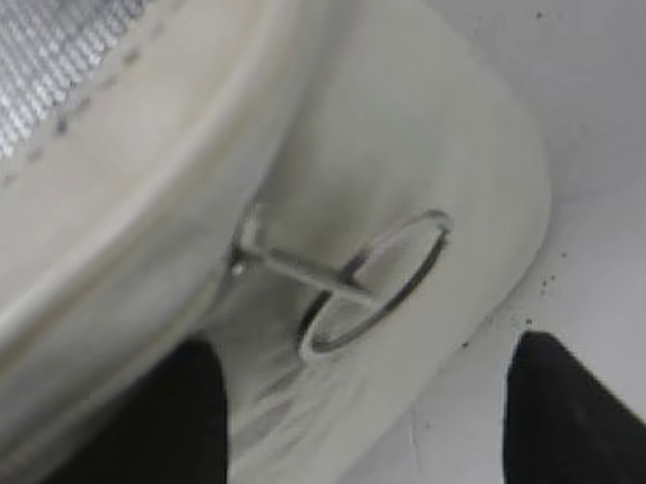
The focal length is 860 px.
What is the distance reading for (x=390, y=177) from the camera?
126mm

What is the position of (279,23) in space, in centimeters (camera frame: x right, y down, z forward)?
(-0.4, -2.0, 7.9)

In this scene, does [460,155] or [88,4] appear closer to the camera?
[88,4]

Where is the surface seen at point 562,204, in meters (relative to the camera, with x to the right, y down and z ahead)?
(0.053, -0.008, 0.186)

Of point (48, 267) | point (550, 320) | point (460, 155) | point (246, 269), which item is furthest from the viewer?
point (550, 320)

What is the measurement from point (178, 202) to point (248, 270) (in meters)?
0.024

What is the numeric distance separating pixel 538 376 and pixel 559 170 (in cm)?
9.5

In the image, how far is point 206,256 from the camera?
9.1 centimetres

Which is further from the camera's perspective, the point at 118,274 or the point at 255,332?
the point at 255,332

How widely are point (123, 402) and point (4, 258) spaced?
2.5cm

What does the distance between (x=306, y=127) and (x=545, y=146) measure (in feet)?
0.344

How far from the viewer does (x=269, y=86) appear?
3.16 inches

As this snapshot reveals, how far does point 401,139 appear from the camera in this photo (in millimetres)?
124

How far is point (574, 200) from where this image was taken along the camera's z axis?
0.185m

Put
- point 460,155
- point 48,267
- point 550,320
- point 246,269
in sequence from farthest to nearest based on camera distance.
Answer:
point 550,320 → point 460,155 → point 246,269 → point 48,267

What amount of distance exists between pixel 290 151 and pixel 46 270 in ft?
0.100

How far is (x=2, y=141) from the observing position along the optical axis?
0.291 feet

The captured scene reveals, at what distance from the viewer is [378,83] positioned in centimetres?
11.3

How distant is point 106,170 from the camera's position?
81mm

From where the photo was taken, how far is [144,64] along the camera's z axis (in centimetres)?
8.2

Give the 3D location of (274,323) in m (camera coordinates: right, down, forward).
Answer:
(-0.007, 0.011, 0.121)

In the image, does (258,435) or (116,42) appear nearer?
(116,42)
